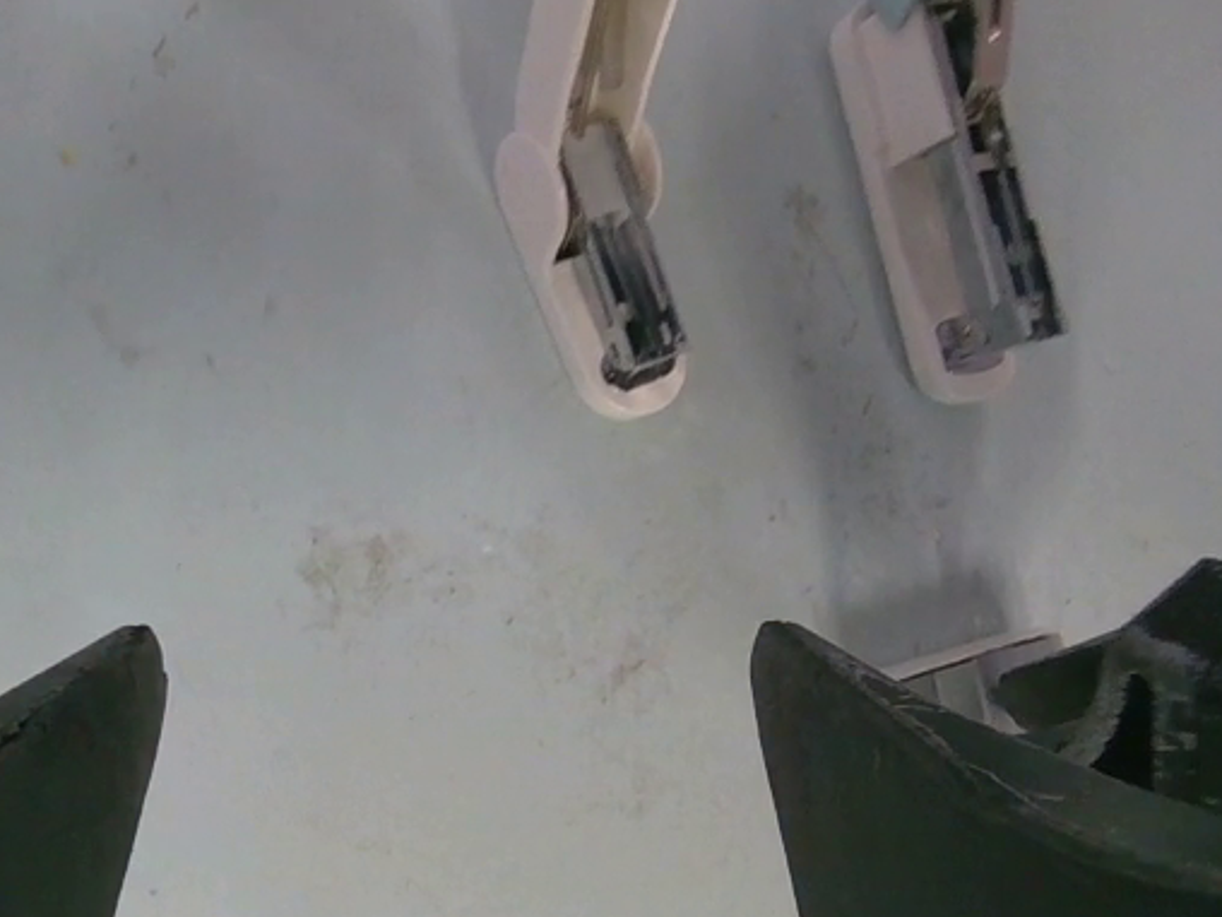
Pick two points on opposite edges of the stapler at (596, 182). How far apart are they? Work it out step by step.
Real size: about 3.5 cm
Opposite edges: (496, 182), (660, 182)
Size in pixels = 660 - 496 = 164 px
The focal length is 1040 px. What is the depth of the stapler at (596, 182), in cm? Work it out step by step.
Distance = focal length * real size / size in pixels = 1040 * 3.5 / 164 = 22.2 cm
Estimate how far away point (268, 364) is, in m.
0.21
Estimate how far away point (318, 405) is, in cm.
21.4
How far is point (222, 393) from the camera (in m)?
0.21
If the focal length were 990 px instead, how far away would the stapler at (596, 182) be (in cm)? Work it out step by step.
Distance = focal length * real size / size in pixels = 990 * 3.5 / 164 = 21.1 cm
